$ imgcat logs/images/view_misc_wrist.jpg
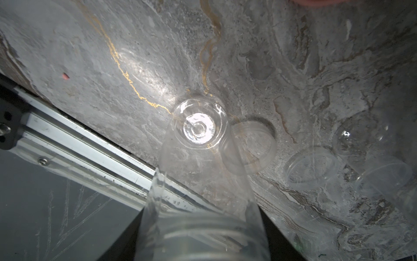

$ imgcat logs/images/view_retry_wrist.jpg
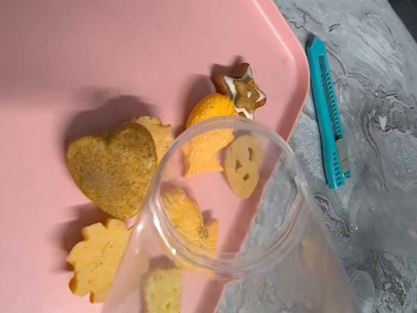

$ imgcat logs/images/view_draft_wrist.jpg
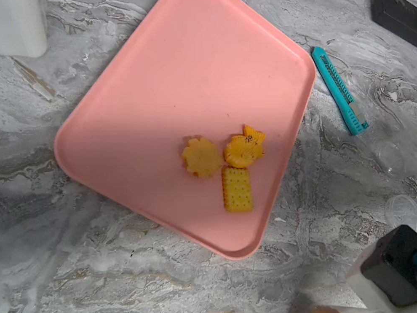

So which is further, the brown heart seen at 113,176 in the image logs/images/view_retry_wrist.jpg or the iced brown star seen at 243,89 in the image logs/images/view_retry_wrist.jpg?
iced brown star
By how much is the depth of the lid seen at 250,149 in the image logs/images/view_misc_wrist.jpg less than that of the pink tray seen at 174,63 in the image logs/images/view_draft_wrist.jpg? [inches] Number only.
5.7
